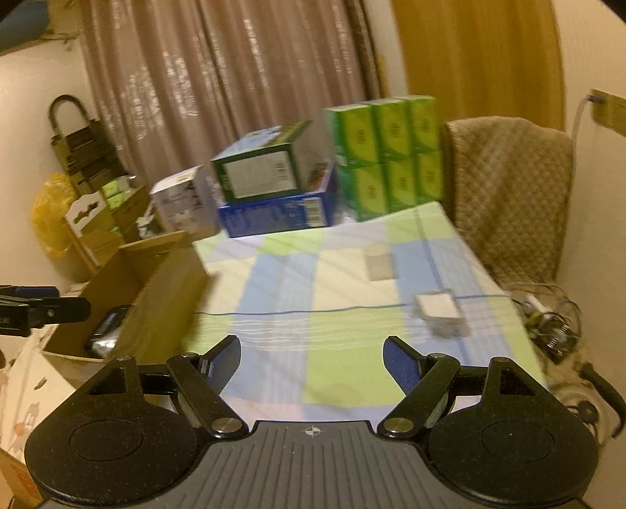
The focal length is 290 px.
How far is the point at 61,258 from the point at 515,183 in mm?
2254

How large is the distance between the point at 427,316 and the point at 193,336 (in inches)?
15.71

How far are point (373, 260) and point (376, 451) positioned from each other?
514 mm

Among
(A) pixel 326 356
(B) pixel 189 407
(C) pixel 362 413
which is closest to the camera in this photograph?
(B) pixel 189 407

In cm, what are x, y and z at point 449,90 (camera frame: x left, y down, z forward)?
(-35.3, -46.3, 58.7)

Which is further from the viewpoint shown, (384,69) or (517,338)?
(384,69)

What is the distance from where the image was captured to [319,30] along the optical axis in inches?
44.24

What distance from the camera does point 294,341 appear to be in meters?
0.45

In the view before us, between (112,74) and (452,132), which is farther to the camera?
(112,74)

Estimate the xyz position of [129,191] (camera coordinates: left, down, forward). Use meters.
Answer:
(1.042, -0.453, 1.387)

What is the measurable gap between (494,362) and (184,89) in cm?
191.0

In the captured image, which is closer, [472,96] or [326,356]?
[326,356]

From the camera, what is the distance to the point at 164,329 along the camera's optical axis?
1.450ft

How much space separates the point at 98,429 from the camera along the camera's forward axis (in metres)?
0.04

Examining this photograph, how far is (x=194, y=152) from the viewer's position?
5.404ft

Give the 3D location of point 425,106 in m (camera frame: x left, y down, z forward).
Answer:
(-0.254, -0.368, 0.544)

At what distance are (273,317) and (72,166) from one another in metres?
1.88

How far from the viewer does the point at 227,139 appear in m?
1.55

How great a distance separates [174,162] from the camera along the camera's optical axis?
1693 mm

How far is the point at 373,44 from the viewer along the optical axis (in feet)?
3.64

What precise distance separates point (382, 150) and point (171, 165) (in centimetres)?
162.2

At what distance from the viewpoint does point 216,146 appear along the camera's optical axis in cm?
163.3

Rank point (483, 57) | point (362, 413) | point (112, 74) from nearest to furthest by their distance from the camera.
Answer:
point (362, 413)
point (483, 57)
point (112, 74)
